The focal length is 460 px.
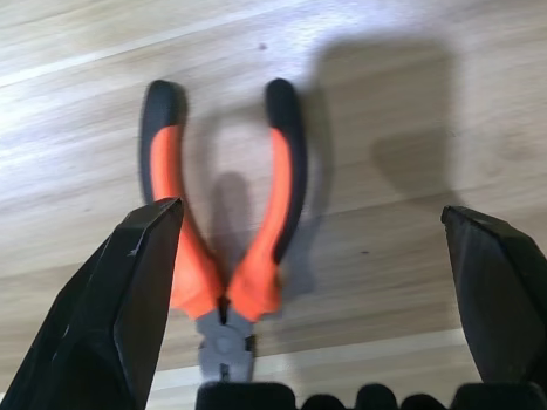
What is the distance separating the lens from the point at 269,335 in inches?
8.09

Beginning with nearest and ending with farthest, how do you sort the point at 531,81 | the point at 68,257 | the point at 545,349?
the point at 545,349, the point at 531,81, the point at 68,257

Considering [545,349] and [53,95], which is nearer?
[545,349]

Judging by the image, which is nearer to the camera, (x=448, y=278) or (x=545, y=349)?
(x=545, y=349)

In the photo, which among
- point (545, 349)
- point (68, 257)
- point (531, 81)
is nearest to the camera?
point (545, 349)

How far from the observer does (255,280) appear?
174 mm

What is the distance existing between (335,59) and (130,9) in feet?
0.284

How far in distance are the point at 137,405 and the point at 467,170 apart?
5.69 inches

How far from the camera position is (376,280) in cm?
19.3

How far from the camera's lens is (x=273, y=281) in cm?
17.6

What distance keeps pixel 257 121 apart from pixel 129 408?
4.91 inches

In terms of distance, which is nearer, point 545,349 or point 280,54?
point 545,349

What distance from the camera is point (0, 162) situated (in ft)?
0.695

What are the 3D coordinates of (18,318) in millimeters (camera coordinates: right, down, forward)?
(-125, 55, 227)

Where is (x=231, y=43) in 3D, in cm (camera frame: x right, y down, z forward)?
(-1.7, -6.4, 18.4)

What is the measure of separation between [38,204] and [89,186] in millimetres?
28

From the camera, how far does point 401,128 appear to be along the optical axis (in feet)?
0.588

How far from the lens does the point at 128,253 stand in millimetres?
94

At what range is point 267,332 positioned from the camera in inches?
8.09

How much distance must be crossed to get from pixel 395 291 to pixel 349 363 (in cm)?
3.9

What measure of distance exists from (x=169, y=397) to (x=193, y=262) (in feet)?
0.278

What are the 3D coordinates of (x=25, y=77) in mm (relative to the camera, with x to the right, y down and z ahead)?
(-109, -56, 202)

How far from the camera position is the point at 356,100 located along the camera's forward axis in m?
0.180
